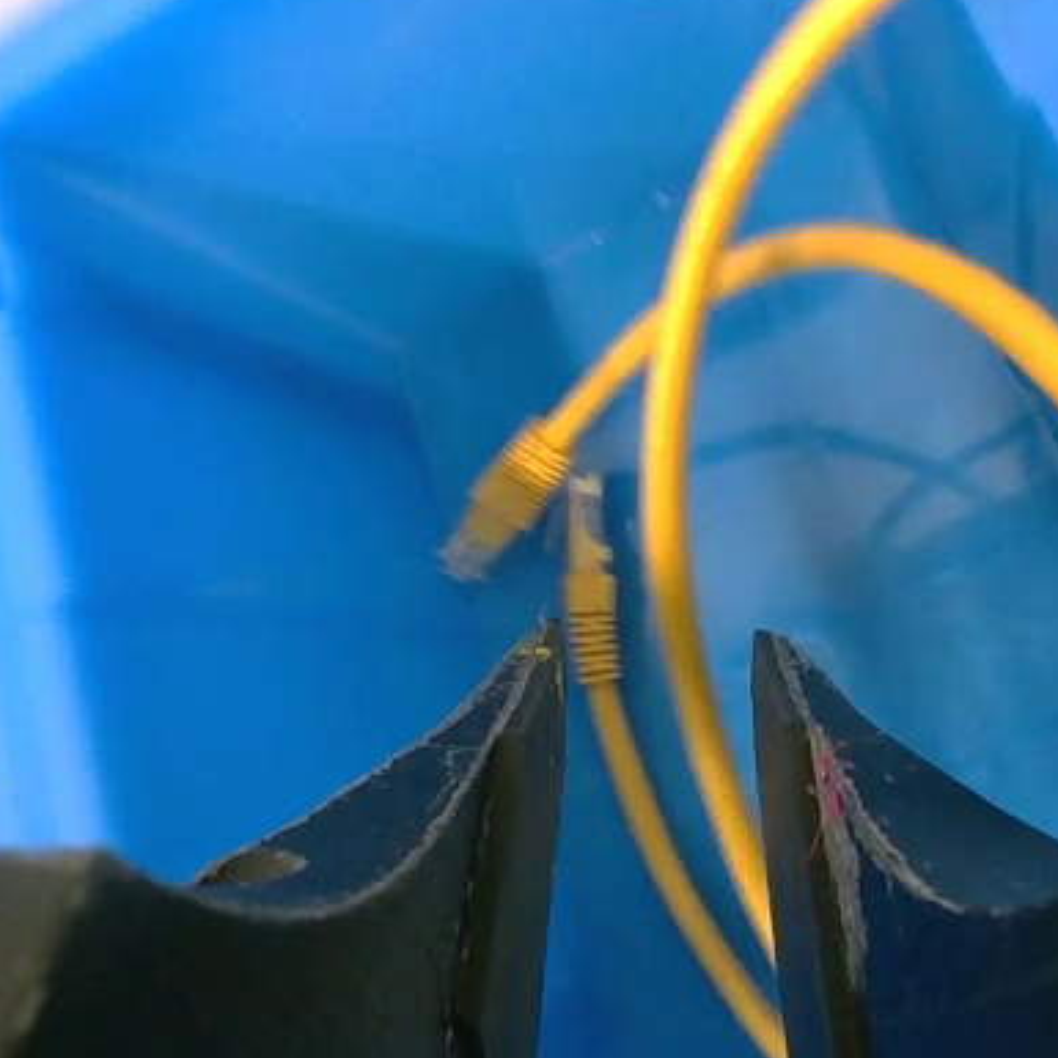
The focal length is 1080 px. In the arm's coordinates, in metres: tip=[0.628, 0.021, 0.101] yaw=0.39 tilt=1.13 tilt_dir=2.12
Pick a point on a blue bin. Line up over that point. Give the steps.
Blue bin: pixel (229, 259)
Spot straight below the gripper: (707, 673)
Offset right in the image ≈ -0.090 m
Offset up in the image ≈ 0.080 m
Image right, in the arm's axes = (cos(yaw), sin(yaw)) = (cos(0.39), sin(0.39)) = (0.925, 0.380)
Image up, in the arm's axes = (-sin(yaw), cos(yaw)) = (-0.380, 0.925)
Move = offset right × image right + offset up × image up = -0.090 × (0.925, 0.380) + 0.080 × (-0.380, 0.925) = (-0.114, 0.040) m
New position = tip + move = (0.628, 0.021) + (-0.114, 0.040) = (0.514, 0.061) m
Length of the move = √((-0.114)² + 0.040²) = 0.121 m
Lined up before moving (within 0.02 m)? 0.121 ≥ 0.02, so no
